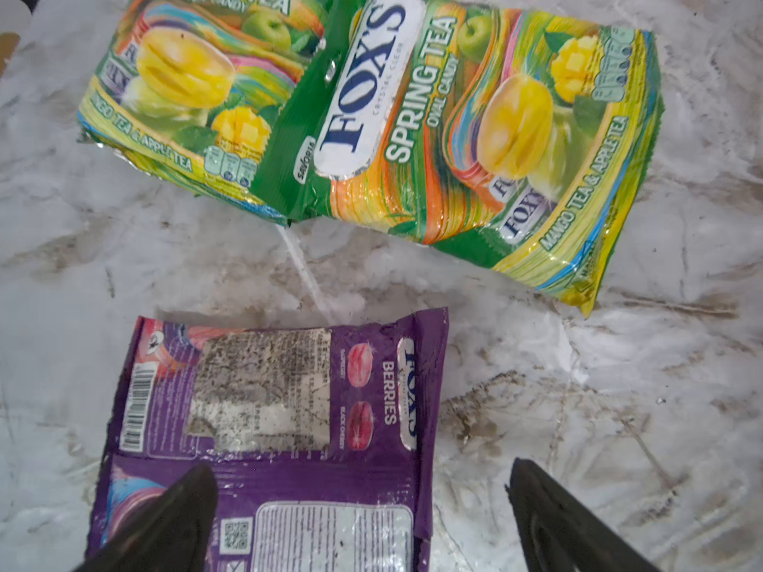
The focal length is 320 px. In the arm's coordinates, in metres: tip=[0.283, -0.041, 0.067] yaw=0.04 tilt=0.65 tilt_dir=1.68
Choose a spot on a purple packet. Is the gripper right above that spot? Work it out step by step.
Purple packet: pixel (289, 396)
Spot straight below the gripper: (366, 453)
Error right in the picture ≈ -0.031 m
Error up in the picture ≈ 0.021 m
Picture right, in the arm's axes = (cos(yaw), sin(yaw)) = (cos(0.04), sin(0.04)) = (0.999, 0.040)
Picture up, in the arm's axes = (-sin(yaw), cos(yaw)) = (-0.040, 0.999)
Move = error right * picture right + error up * picture up = -0.031 * (0.999, 0.040) + 0.021 * (-0.040, 0.999) = (-0.032, 0.020) m
New position = tip + move = (0.283, -0.041) + (-0.032, 0.020) = (0.251, -0.021) m
Length of the move = sqrt((-0.032)^2 + 0.020^2) = 0.038 m
Lined up (within 0.02 m)? 0.038 >= 0.02, so no
